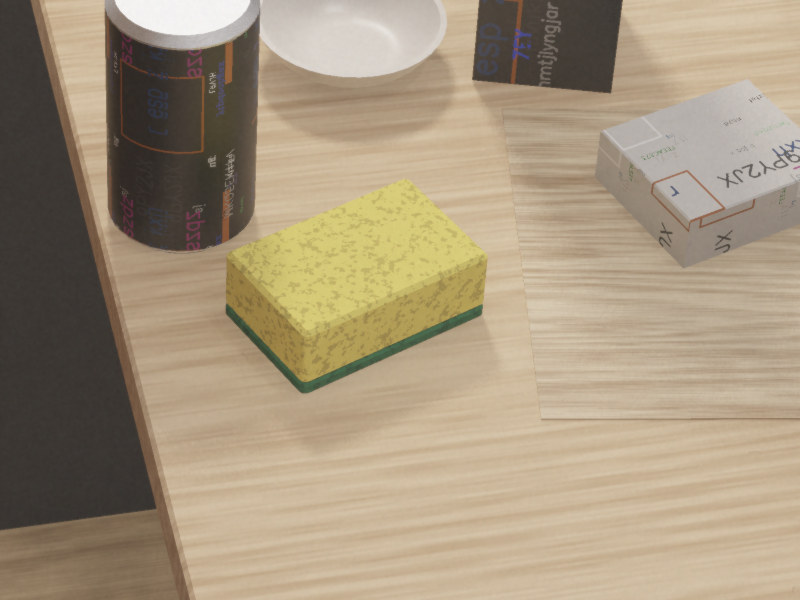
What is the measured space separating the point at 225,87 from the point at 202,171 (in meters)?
0.044

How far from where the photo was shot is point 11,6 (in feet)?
6.162

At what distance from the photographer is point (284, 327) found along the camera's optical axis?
1.292 metres

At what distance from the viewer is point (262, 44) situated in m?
1.479

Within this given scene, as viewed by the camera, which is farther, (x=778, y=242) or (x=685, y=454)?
(x=778, y=242)

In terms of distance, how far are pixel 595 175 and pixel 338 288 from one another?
171mm

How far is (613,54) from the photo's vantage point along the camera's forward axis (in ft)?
4.752

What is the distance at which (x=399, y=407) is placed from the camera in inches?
51.21

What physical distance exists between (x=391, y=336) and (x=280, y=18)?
0.744 ft

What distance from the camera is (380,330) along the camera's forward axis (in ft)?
4.287

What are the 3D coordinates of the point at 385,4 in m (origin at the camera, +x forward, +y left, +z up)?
(1.491, 0.007, 0.143)

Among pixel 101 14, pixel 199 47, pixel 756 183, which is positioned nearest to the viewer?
pixel 199 47

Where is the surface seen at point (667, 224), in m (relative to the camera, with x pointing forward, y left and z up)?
(1.372, -0.119, 0.034)

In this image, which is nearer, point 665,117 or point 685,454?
point 685,454

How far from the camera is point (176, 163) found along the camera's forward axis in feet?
4.346

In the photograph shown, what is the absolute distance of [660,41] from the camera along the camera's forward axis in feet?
4.912

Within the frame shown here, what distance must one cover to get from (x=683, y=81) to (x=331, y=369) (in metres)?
0.273
